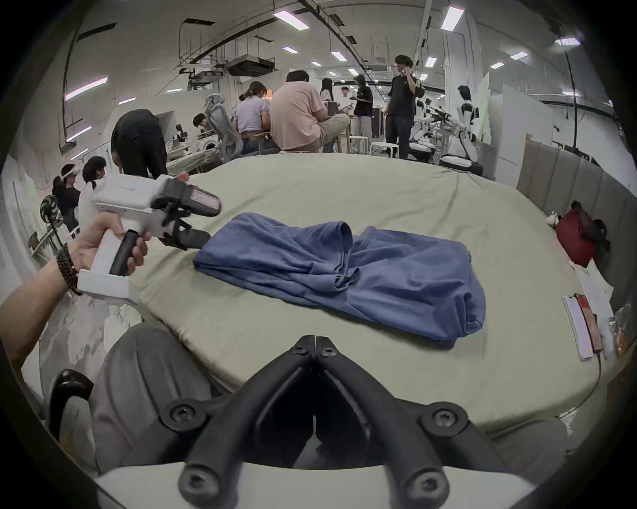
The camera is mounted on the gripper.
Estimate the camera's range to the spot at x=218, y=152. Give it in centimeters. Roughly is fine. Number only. 181
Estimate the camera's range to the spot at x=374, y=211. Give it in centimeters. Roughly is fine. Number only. 39
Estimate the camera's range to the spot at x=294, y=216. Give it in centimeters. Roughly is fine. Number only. 39
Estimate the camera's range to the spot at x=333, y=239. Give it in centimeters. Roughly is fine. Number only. 26
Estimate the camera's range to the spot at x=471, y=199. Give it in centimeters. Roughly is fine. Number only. 47
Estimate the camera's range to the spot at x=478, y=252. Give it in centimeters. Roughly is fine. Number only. 27
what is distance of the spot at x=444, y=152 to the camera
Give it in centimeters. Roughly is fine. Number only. 281
